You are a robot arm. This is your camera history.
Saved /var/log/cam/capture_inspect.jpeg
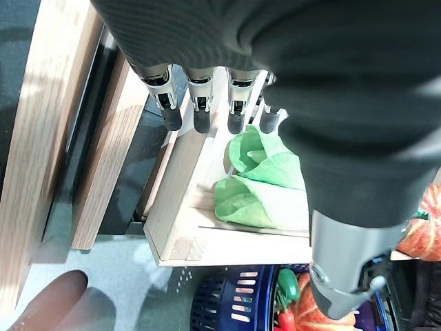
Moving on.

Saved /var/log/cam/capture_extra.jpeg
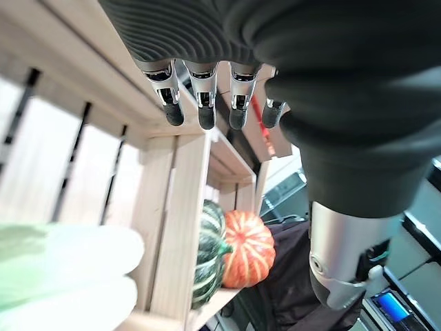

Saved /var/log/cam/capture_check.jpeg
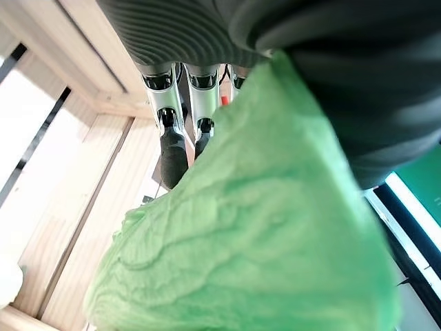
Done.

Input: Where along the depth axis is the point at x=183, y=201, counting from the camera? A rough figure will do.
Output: 109 mm
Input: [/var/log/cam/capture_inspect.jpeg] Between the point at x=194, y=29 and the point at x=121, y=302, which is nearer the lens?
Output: the point at x=194, y=29
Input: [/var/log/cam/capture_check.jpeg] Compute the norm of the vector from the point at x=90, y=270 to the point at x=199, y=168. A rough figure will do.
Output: 315 mm
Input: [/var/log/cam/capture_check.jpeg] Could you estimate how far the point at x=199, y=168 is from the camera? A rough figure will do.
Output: 88 mm
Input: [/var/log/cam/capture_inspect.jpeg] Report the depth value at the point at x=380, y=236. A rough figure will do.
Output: 74 mm
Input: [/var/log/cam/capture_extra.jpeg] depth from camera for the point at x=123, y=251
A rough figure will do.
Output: 320 mm
